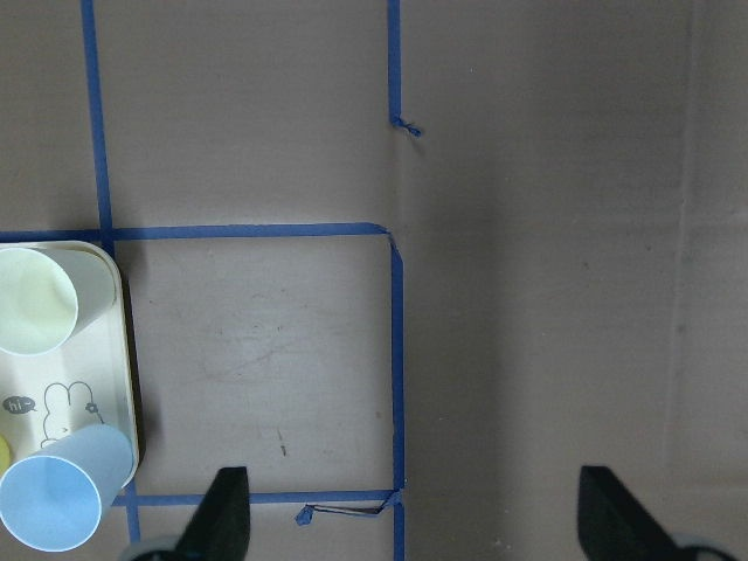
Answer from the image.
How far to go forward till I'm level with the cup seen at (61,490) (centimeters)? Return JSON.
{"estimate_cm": 27.4}
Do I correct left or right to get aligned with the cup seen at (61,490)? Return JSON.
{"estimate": "left"}
